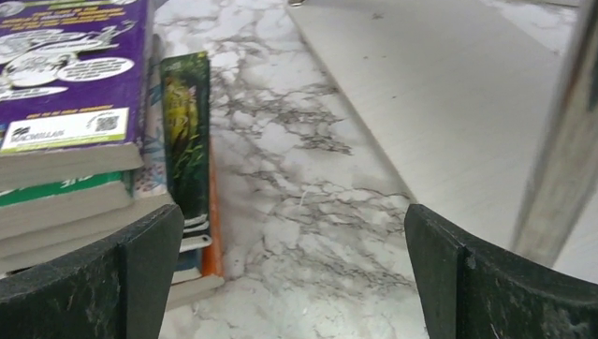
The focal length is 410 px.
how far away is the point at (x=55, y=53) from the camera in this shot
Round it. The point at (x=55, y=53) sits about 29 centimeters away.
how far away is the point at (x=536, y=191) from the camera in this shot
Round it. The point at (x=536, y=191) sits about 17 centimeters away.
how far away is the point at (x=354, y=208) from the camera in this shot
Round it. The point at (x=354, y=208) sits about 42 centimeters away.
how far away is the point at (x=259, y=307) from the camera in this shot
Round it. The point at (x=259, y=307) sits about 38 centimeters away.
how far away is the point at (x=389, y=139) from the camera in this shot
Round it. The point at (x=389, y=139) sits about 38 centimeters away.
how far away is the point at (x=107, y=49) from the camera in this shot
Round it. The point at (x=107, y=49) sits about 29 centimeters away.
